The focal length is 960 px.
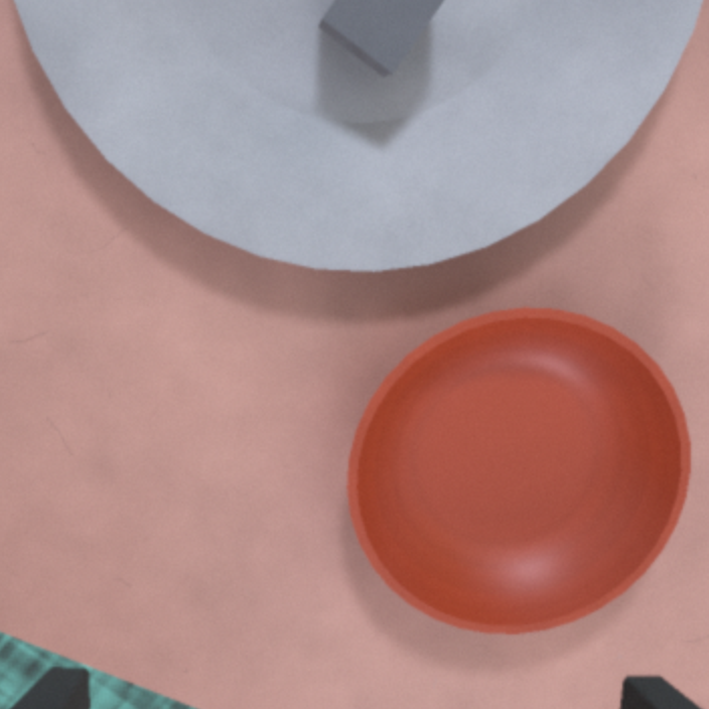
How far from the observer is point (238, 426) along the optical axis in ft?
1.003

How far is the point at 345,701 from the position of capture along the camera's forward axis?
33.3cm

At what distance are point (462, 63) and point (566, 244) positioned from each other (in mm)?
64

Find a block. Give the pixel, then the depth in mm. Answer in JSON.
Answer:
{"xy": [381, 11], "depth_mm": 254}

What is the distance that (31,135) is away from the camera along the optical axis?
280 millimetres

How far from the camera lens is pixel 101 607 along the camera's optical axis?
0.317 meters

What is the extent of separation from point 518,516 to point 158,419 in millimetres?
122

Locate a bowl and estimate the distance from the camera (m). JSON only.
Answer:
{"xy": [518, 470], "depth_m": 0.313}

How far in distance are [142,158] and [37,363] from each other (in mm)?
75

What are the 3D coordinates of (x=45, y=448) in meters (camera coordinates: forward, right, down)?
(0.302, -0.098, 0.030)

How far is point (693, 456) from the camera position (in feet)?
1.053

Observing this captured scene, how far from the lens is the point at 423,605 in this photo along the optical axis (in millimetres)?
299

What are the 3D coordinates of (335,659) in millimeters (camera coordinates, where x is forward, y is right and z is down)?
(328, -7, 106)

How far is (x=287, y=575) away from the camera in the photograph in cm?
31.9

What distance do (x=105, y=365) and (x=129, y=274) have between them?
3.0 centimetres

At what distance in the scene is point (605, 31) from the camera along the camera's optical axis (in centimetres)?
27.4
